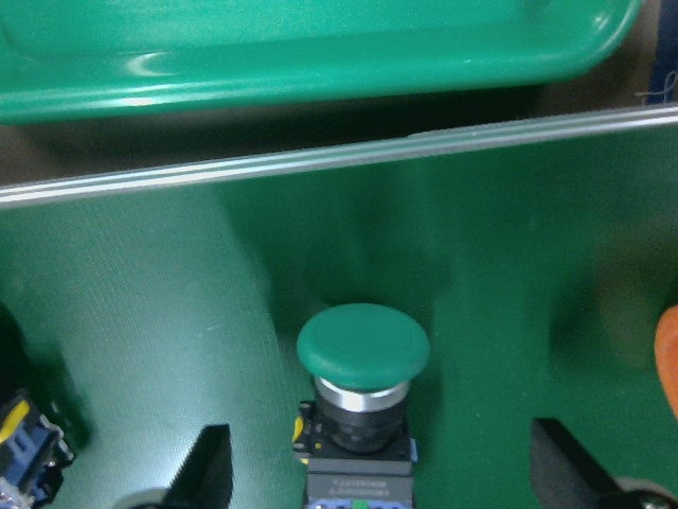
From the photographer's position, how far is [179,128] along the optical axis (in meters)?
0.202

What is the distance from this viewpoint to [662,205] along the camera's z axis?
14.4 cm

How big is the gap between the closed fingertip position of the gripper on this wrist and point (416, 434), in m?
0.023

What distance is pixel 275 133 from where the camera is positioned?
203 mm

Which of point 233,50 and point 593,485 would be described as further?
point 233,50

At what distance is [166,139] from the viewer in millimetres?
204

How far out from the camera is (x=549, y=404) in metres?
0.171

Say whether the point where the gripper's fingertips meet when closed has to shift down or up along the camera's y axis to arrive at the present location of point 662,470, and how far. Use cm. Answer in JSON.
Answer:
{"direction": "down", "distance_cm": 2.2}

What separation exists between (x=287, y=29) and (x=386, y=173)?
0.084 meters

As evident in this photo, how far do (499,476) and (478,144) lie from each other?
12.4 centimetres

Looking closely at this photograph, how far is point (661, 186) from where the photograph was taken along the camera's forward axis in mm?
142

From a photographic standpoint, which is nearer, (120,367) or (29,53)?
(120,367)

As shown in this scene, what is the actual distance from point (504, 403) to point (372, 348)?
0.063 meters

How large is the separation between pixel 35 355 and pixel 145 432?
0.149ft

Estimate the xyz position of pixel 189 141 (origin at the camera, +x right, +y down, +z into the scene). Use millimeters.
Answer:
(-63, -48, 204)

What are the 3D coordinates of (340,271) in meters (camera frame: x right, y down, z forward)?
(0.000, 0.005, 0.153)

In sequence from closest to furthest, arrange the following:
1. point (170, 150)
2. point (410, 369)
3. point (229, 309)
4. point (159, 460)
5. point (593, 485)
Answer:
1. point (593, 485)
2. point (410, 369)
3. point (229, 309)
4. point (159, 460)
5. point (170, 150)

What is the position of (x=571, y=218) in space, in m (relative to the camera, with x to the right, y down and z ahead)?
(0.069, -0.011, 0.146)

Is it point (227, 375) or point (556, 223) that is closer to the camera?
point (556, 223)

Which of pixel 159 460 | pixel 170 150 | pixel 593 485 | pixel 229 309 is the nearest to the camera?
pixel 593 485

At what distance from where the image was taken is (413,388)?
0.169 metres

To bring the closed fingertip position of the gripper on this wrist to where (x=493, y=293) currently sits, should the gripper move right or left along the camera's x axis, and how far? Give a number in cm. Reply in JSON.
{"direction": "right", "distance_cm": 3.6}

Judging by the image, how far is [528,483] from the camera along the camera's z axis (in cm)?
18.4

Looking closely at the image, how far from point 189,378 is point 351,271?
0.222 feet

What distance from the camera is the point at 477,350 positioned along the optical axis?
16.4 centimetres

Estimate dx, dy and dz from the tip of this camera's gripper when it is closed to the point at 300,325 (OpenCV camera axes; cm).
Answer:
(-2.5, -3.5, 0.0)

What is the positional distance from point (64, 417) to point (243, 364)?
6.9cm
